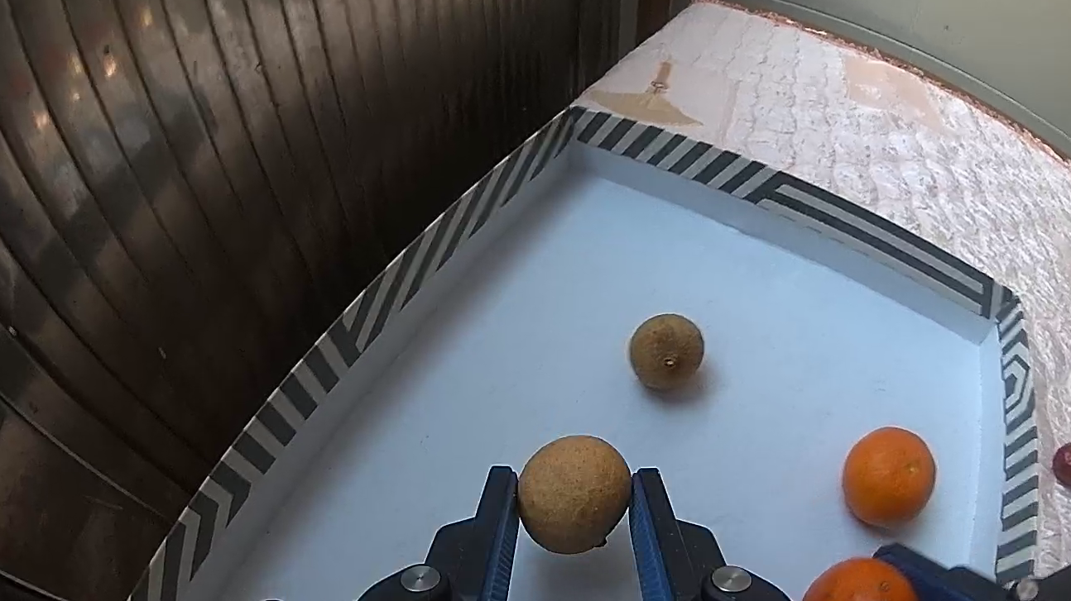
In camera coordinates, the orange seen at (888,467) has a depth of 128 mm.
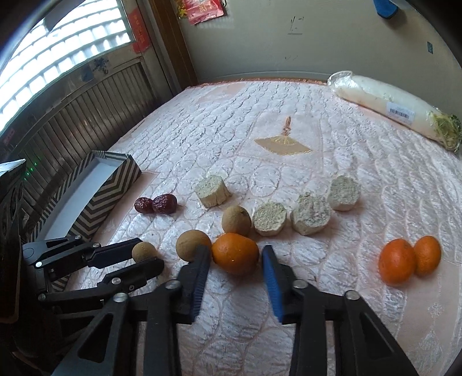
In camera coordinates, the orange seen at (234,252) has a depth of 109 mm.
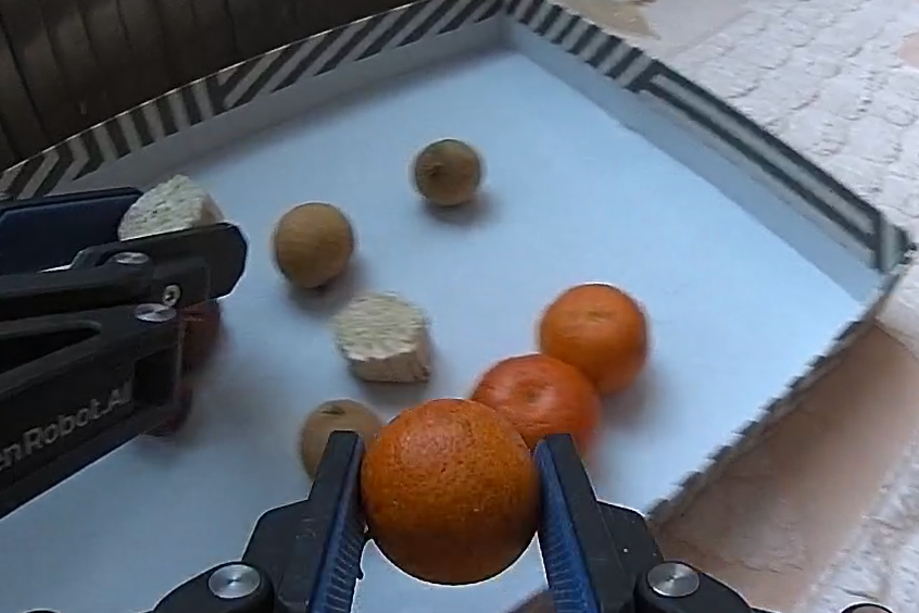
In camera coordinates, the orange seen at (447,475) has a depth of 101 mm.
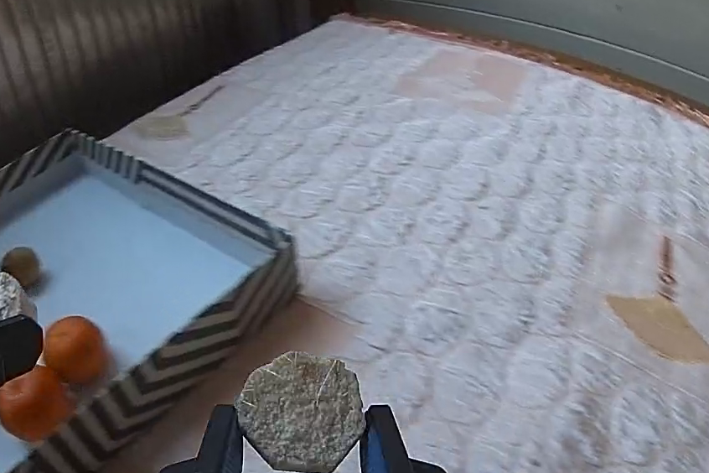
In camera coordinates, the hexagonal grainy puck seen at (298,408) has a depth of 114 mm.
